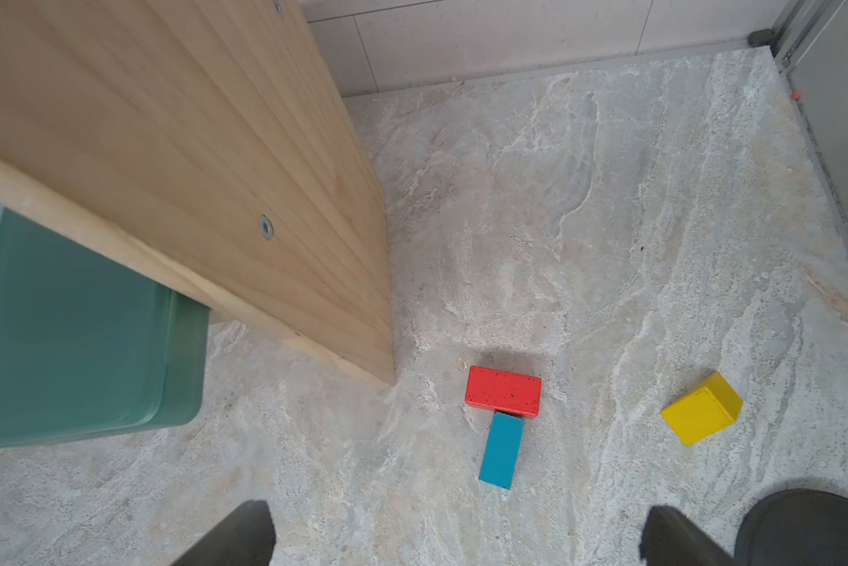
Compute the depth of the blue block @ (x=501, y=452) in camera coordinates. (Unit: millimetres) 303 millimetres.
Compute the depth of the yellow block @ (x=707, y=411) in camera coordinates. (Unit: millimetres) 296 millimetres.
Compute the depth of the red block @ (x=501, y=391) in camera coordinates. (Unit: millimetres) 314 millimetres.
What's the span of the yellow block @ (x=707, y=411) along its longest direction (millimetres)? 54 millimetres.
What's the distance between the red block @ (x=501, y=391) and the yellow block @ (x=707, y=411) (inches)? 6.1 inches.
